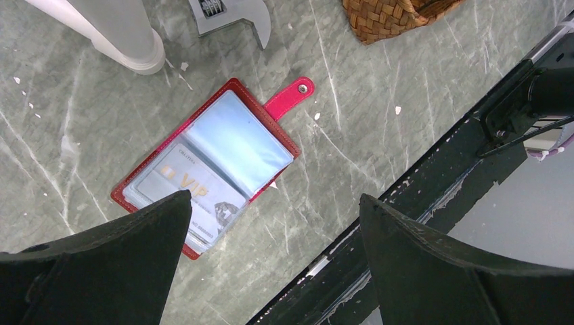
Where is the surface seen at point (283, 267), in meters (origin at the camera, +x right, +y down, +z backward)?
(-0.003, 0.121, -0.342)

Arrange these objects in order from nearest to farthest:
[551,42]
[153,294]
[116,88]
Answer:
[153,294] < [116,88] < [551,42]

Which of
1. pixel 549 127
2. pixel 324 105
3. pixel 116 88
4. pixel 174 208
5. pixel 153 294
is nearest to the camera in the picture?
pixel 153 294

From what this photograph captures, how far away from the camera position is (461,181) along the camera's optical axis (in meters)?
0.402

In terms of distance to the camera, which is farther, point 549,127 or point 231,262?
point 549,127

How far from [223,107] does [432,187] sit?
29.4 cm

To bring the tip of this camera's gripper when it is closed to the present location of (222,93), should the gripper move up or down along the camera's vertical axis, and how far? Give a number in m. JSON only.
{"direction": "up", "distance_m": 0.085}

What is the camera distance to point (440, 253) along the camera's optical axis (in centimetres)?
7.5

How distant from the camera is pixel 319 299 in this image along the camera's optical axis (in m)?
0.367

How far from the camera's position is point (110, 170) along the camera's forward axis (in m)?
0.263

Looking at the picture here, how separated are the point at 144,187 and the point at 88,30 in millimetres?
129

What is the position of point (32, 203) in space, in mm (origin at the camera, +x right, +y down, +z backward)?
(-218, 34, -249)

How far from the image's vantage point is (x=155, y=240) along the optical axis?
0.358 feet

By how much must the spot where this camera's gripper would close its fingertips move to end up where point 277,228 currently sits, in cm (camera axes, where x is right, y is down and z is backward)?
(-0.3, 5.5, -18.0)

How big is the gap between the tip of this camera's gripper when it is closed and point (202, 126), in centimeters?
14.8

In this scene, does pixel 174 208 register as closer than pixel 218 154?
Yes

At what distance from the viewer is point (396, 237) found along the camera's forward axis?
0.097 metres

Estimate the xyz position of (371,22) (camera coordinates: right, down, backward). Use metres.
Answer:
(0.081, -0.133, -0.273)

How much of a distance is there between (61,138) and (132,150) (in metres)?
0.055

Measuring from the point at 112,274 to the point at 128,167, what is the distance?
0.691 feet

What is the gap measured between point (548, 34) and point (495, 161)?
0.193 meters

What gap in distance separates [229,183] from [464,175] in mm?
323

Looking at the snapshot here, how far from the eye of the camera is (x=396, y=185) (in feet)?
1.229

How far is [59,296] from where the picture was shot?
0.063 metres

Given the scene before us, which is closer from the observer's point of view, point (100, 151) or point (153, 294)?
point (153, 294)

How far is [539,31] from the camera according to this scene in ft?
1.321

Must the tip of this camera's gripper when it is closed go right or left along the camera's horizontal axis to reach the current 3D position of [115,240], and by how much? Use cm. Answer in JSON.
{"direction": "left", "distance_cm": 4.4}
